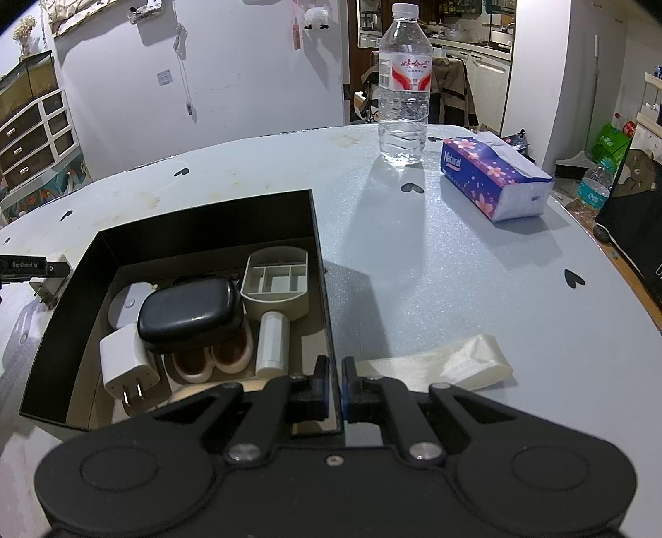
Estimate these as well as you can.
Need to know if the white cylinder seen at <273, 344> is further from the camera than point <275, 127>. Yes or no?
no
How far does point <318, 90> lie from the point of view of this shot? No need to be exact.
39in
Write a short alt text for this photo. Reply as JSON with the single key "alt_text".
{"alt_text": "A black gripper in front of an open box of small items on a white table, with a water bottle and a tissue pack behind."}
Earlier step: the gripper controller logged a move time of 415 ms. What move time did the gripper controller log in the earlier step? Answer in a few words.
415 ms
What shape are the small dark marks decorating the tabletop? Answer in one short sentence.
They are heart-shaped.
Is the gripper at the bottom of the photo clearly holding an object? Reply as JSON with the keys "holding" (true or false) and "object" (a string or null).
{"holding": false, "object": null}
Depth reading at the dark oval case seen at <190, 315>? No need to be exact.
7in
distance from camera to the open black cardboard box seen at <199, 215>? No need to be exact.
9in
